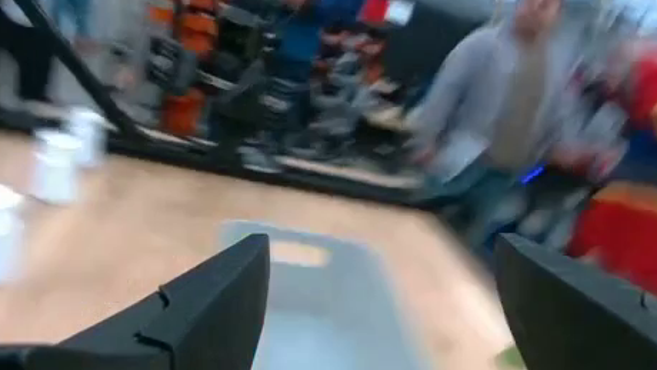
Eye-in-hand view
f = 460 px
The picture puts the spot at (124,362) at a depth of 5 cm.
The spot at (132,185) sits 60 cm from the camera.
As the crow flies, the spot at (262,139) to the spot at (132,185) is 23 cm.
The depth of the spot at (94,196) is 55 cm.
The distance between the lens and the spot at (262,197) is 69 cm.
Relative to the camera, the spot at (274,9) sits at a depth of 59 cm.
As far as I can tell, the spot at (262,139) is 77 cm from the camera.
